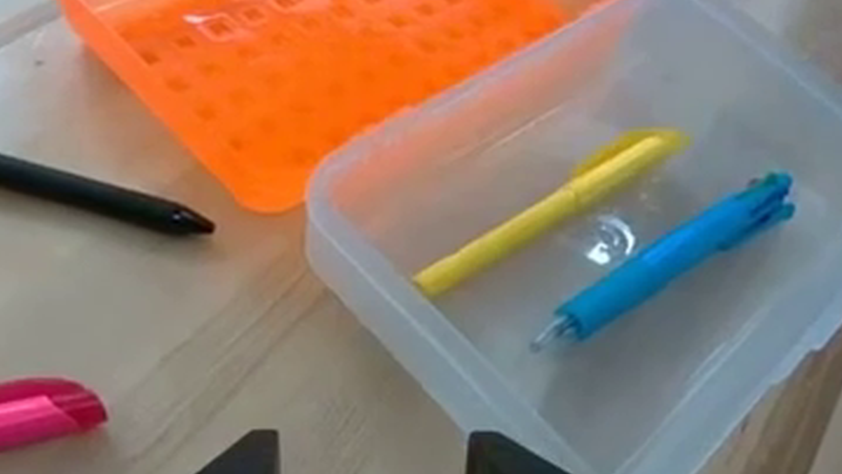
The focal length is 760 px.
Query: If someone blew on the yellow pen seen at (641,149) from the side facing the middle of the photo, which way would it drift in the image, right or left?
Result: right
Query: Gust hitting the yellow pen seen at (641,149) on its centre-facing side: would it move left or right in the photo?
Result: right
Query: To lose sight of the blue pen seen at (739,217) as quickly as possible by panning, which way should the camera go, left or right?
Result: left
